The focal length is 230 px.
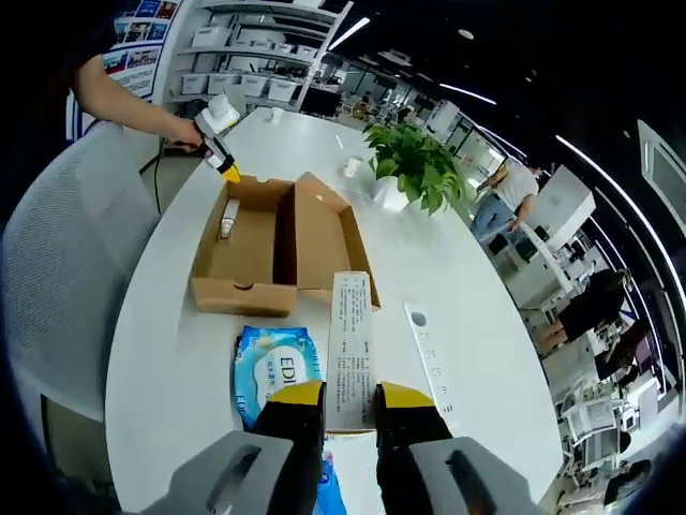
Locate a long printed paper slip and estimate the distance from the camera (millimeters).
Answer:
(351, 349), 127 millimeters

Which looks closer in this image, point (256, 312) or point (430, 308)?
point (256, 312)

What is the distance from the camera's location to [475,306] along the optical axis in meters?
0.628

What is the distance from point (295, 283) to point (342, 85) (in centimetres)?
672.1

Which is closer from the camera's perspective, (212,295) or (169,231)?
(212,295)

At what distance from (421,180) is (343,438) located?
666 millimetres

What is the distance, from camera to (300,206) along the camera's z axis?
1.416 ft

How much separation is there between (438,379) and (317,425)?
1.362ft

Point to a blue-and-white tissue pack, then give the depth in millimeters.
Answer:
(268, 367), 269 millimeters

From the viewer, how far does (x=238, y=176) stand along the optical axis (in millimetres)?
412

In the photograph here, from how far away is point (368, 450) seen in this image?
0.889ft

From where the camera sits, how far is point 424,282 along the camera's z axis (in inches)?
23.07

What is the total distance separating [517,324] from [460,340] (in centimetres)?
41.3

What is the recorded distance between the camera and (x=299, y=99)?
1589 mm

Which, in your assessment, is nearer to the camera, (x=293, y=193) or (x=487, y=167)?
(x=293, y=193)

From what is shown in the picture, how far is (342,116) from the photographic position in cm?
432.2

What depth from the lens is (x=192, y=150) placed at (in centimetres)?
32.6

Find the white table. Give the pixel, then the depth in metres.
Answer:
(172, 322), 0.267 metres

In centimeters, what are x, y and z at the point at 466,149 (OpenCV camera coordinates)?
(316.0, -348.4, 492.9)

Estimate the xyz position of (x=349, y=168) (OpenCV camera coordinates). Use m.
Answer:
(-0.006, -0.406, 0.788)
